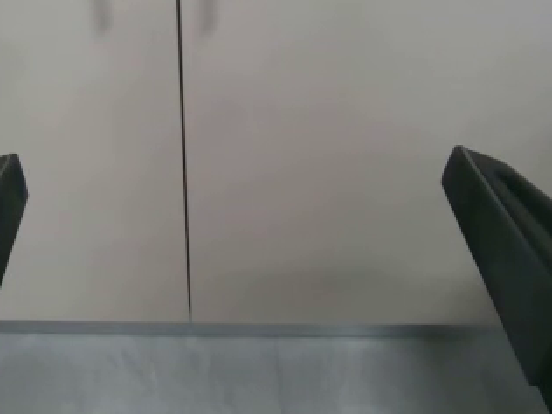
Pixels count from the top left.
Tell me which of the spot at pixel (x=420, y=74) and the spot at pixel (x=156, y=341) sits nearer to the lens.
The spot at pixel (x=420, y=74).
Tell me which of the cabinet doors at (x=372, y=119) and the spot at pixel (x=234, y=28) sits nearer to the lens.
The spot at pixel (x=234, y=28).
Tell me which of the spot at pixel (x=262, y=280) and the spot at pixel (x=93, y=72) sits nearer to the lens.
The spot at pixel (x=93, y=72).
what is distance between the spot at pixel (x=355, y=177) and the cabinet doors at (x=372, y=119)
~60 mm.
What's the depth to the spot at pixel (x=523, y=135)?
~486 mm.
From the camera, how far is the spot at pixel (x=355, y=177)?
~495 mm.
